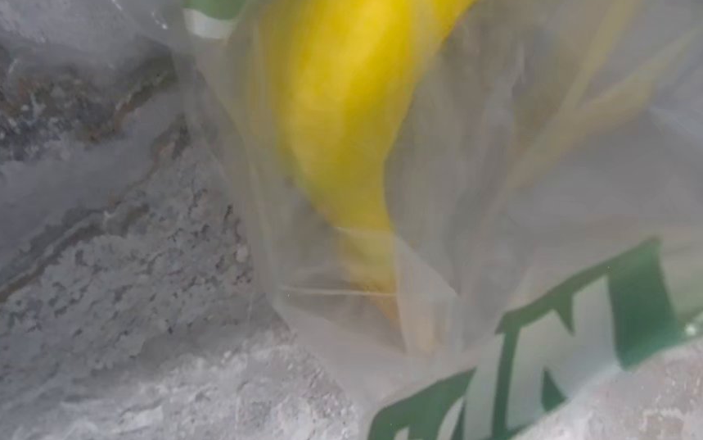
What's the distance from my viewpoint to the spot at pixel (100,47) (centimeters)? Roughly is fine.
~19 cm
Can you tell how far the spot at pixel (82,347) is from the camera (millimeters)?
~183 mm
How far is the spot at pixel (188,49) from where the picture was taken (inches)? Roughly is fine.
~8 in
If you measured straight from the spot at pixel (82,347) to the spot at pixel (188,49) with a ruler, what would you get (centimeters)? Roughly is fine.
~9 cm
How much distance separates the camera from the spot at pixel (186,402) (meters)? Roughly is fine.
~0.19 m
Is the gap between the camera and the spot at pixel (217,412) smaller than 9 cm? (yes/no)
No
